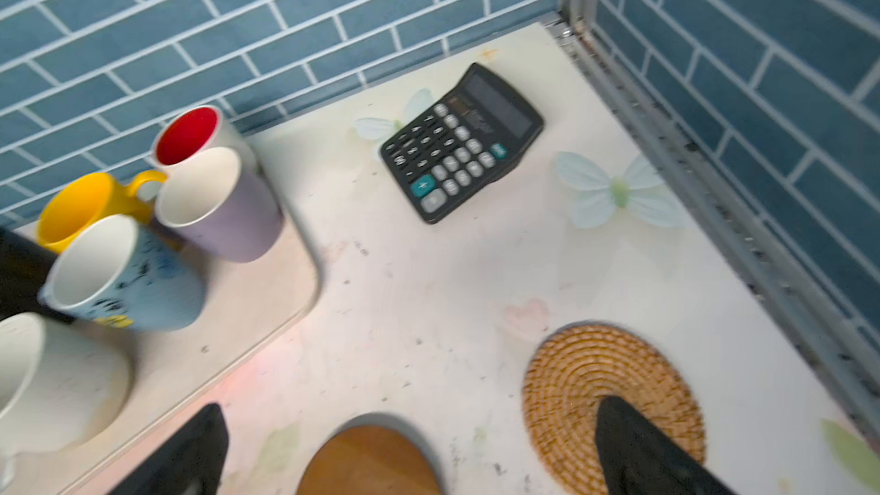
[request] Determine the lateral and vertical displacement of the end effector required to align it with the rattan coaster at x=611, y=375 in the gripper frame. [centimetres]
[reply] 14.6 cm to the right, 13.4 cm down
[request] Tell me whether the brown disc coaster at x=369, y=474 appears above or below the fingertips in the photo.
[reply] Below
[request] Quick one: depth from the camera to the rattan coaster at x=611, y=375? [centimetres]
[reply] 26.6 cm
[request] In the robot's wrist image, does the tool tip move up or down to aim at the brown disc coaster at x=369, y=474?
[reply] Down
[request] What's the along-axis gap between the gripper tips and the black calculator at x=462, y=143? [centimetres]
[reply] 30.9 cm
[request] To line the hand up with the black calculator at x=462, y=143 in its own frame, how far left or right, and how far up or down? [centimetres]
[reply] 6.2 cm to the right, 3.7 cm down
